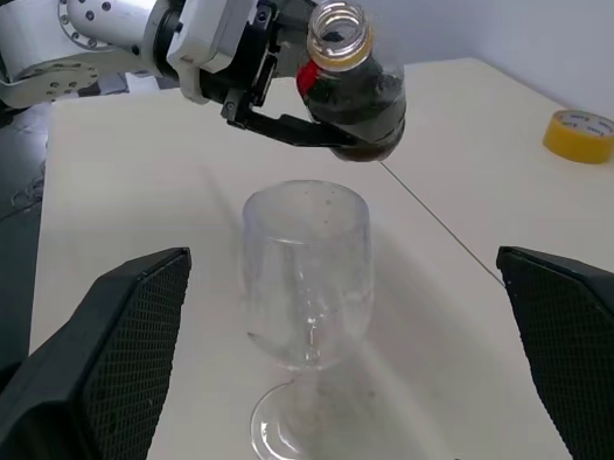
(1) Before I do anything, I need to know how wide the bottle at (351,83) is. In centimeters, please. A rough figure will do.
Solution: 5 centimeters
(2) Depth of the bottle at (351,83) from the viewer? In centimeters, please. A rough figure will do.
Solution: 23 centimeters
